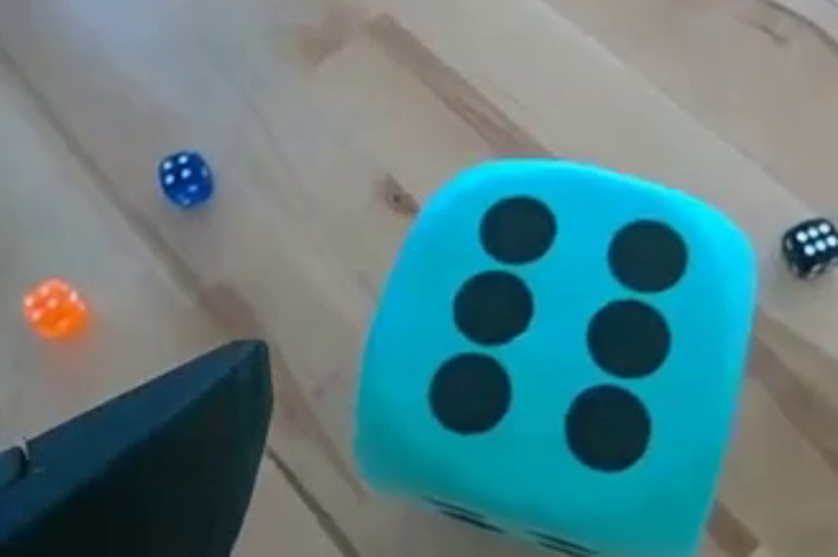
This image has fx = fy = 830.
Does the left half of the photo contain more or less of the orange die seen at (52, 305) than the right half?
More.

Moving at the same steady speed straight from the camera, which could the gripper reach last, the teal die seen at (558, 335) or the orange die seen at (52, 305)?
The orange die.

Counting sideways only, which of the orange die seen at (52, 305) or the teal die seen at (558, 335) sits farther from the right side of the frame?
The orange die.

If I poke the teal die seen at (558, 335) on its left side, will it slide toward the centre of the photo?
No.

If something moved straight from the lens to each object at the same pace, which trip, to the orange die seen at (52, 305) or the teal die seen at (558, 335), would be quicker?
The teal die.

